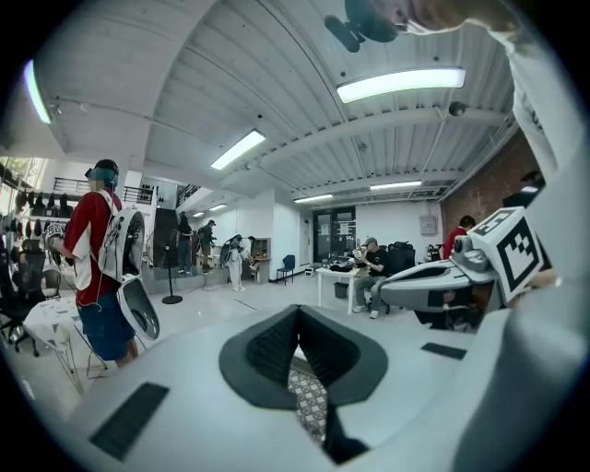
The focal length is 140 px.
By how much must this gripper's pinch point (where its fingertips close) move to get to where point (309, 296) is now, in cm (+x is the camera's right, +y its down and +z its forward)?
(32.1, 124.2, 275.8)

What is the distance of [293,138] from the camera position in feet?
6.544

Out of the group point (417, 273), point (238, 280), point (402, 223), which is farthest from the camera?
point (402, 223)

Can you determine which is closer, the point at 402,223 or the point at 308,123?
the point at 308,123

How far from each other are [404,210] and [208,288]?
20.441 ft

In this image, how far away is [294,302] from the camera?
8.386 ft

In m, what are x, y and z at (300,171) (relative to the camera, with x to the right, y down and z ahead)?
(0.161, -1.530, 3.061)

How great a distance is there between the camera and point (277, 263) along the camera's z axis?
3943 mm

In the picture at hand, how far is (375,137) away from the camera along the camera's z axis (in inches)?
70.19

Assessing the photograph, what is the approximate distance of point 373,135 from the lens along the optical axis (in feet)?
5.675

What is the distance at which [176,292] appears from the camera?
7.780 feet

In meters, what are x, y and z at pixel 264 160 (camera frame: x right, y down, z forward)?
(-0.570, -1.448, 2.436)

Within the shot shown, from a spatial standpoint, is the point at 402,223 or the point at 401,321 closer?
the point at 401,321

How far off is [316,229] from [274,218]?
2.045 metres

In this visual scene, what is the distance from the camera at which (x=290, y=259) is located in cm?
392.6

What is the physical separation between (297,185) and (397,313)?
3796mm

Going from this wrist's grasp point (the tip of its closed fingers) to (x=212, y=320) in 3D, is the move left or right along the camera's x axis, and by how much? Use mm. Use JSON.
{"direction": "left", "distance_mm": 1210}

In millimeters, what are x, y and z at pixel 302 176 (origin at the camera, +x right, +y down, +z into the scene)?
(220, -1512, 3331)

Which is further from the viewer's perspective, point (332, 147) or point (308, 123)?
point (332, 147)

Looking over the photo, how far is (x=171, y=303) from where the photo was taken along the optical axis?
1868mm

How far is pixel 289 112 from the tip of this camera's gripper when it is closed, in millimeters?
2160

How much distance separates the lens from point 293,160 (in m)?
2.655

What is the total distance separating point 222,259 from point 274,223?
1.701m

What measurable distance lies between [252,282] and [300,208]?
9.570 feet

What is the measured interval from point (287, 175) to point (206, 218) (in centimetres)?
442.0

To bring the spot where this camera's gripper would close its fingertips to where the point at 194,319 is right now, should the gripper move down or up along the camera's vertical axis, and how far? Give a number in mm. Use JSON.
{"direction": "down", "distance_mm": 1171}

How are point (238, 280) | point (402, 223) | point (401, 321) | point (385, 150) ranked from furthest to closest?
point (402, 223) > point (238, 280) > point (385, 150) > point (401, 321)
